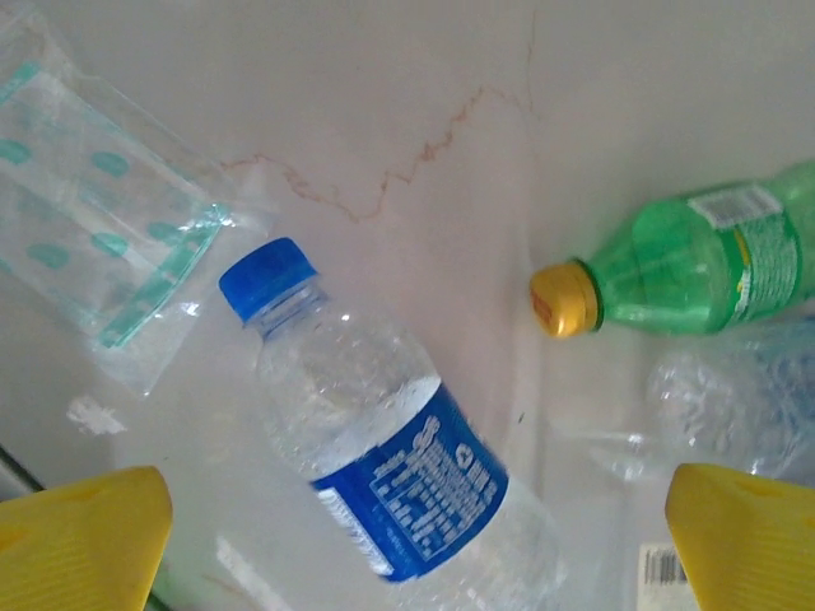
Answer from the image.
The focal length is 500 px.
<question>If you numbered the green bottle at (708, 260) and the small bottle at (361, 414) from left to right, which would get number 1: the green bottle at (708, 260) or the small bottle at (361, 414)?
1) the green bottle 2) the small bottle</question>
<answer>2</answer>
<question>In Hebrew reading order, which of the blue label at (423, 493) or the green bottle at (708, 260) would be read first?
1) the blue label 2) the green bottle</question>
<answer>2</answer>
